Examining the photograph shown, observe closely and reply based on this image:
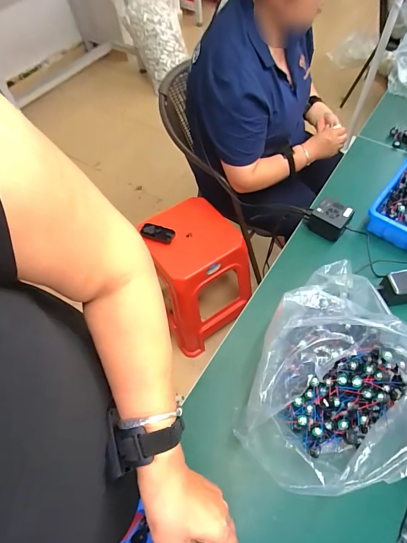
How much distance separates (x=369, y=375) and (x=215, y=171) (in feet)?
2.739

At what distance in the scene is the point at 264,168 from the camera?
102.9cm

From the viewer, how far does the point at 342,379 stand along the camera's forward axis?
0.436 meters

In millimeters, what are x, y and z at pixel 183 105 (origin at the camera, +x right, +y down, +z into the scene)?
(-60, -597, 1316)

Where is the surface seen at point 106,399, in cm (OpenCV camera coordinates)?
(-9.5, 13.0, 31.2)

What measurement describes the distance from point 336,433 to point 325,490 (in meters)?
0.109

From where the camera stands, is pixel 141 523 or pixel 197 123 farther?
pixel 197 123

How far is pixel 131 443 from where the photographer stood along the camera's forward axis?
0.929 ft

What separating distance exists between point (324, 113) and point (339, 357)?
101.6 centimetres

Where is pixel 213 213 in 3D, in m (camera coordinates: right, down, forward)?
(0.045, -0.194, 1.199)

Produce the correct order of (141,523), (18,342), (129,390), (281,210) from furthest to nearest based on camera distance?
(281,210)
(141,523)
(129,390)
(18,342)

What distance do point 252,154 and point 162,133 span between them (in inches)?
64.49

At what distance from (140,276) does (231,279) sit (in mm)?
1243

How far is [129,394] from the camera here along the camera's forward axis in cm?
29.2

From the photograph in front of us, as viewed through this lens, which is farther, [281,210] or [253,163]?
[253,163]

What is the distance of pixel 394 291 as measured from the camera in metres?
0.591

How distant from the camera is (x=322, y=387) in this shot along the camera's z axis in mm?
459

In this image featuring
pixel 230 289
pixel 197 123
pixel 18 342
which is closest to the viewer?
pixel 18 342

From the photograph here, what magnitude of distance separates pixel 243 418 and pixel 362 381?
0.189m

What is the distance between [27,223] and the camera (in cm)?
20.4

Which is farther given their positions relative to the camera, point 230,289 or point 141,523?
point 230,289

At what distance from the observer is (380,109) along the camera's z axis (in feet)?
3.464

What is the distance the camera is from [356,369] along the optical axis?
44.2 cm
